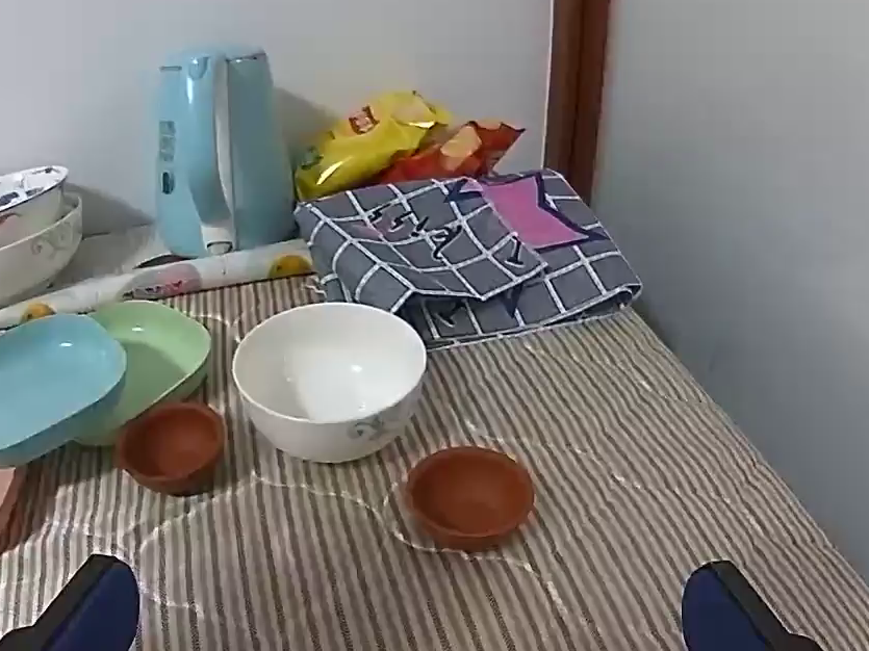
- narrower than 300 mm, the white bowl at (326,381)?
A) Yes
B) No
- A
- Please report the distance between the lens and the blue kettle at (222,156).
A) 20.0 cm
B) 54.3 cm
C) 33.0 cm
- B
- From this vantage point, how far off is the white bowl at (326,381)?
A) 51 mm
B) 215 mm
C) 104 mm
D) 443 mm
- D
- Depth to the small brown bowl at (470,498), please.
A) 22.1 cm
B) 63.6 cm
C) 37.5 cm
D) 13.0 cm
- C
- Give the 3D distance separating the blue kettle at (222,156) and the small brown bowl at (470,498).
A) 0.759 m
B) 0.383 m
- B
